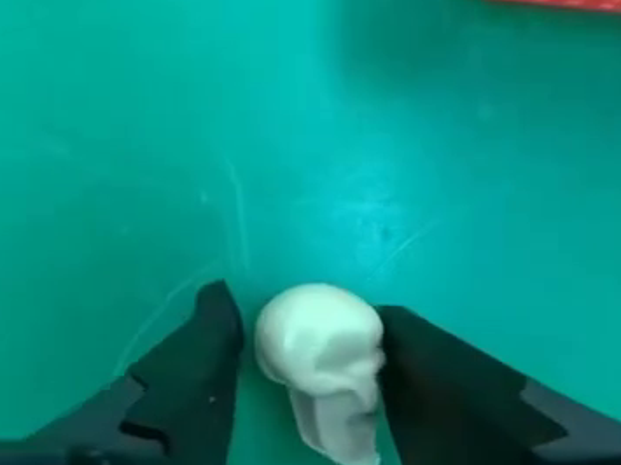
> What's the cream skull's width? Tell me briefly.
Just about 1.7 centimetres.
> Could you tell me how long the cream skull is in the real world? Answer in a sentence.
I'd put the cream skull at 2.8 centimetres.
